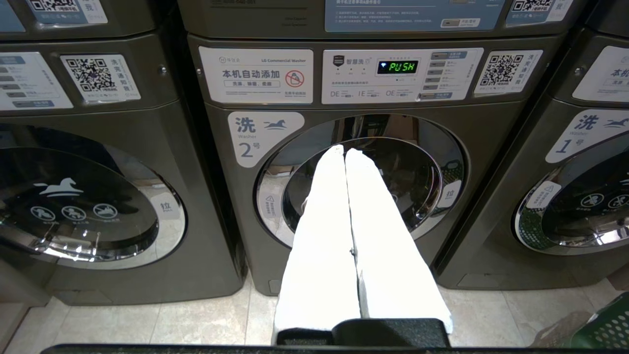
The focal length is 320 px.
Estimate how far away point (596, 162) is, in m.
0.75
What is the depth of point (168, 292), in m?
1.15
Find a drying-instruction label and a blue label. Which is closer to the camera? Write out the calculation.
Drying-instruction label: at (252, 75), depth ≈ 55.8 cm
Blue label: at (352, 15), depth ≈ 49.0 cm
Comparison: 49.0 < 55.8
Closer: blue label
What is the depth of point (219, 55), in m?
0.53
